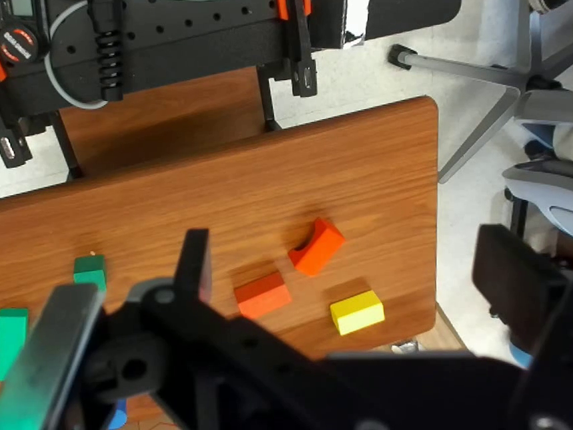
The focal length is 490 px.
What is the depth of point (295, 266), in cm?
57.5
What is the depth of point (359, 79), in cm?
133.7
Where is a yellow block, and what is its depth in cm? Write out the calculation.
Pixel: (355, 312)
Opposite edges: (334, 320), (381, 303)
Apparent span = √((381 − 334)² + (320 − 303)²) = 50 px
True span ≈ 6.4 cm
Distance from the camera = focal length × true span / apparent span = 490 × 6.4 / 50 = 62.7 cm
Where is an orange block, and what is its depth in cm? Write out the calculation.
Pixel: (311, 257)
Opposite edges: (297, 270), (333, 226)
Apparent span = √((333 − 297)² + (270 − 226)²) = 57 px
True span ≈ 6.8 cm
Distance from the camera = focal length × true span / apparent span = 490 × 6.8 / 57 = 58.5 cm
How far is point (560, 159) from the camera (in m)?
0.902
